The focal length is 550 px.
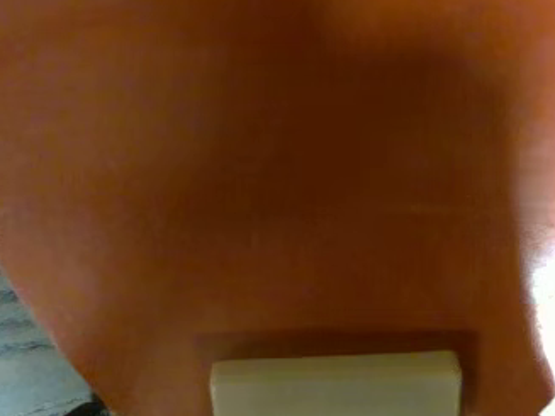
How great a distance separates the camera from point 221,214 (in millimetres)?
76

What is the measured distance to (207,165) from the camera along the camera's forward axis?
0.074 metres

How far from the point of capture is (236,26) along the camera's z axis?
6.9cm

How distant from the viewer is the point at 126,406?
3.48 inches

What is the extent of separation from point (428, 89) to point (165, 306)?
47 mm

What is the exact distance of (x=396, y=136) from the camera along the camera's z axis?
0.071m

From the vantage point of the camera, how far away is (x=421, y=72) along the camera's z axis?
0.069m

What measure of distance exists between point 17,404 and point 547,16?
10.0 cm

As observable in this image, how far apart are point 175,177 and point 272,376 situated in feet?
0.099

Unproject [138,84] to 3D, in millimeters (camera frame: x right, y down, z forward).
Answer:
(-18, -16, 72)

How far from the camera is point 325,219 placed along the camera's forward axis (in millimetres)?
75

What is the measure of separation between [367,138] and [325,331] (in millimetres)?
28

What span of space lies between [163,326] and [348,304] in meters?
0.028

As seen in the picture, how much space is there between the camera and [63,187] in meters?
0.077

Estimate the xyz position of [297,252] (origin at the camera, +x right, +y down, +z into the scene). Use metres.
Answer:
(0.003, 0.006, 0.076)

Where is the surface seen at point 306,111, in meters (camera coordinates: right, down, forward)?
(0.004, -0.012, 0.071)

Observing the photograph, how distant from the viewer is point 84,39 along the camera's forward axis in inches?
2.78

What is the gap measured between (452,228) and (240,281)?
30 mm
